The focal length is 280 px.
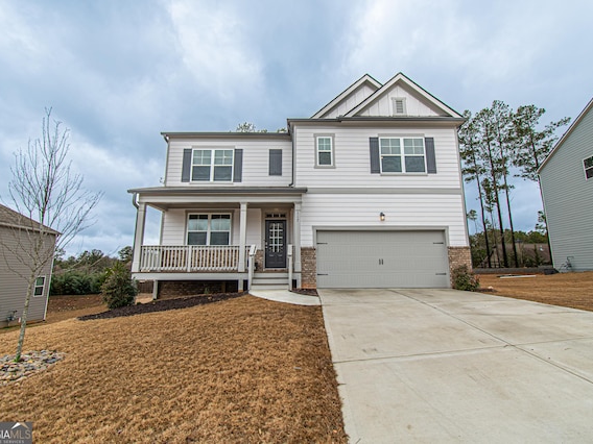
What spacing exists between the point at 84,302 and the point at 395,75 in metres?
21.5

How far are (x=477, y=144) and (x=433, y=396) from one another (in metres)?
27.3

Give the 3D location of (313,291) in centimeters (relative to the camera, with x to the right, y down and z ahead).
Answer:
(57, 226, 914)

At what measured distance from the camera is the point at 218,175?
1182 cm

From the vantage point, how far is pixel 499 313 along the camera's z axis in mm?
5729

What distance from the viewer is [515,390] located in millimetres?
2861

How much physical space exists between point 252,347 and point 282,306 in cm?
260

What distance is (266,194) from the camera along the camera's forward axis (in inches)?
396

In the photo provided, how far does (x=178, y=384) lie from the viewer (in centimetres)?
315

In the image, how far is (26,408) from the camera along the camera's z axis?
9.34 feet

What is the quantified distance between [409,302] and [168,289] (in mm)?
8704

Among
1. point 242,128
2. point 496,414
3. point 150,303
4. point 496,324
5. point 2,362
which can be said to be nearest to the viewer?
point 496,414

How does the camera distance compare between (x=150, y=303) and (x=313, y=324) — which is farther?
(x=150, y=303)

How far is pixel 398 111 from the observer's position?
36.9 feet

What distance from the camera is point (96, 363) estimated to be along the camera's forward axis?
3.80 m

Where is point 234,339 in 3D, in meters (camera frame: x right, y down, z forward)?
(-0.98, 1.86, 4.46)

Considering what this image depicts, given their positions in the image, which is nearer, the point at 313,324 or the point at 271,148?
the point at 313,324

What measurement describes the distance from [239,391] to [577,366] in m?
3.93

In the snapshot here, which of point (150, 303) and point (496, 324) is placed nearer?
point (496, 324)

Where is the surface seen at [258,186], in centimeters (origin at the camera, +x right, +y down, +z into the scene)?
(-158, -150, 1175)

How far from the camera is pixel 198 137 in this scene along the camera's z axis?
11.9 m

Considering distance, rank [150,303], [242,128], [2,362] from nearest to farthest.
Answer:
[2,362] < [150,303] < [242,128]

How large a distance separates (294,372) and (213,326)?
2.32 meters
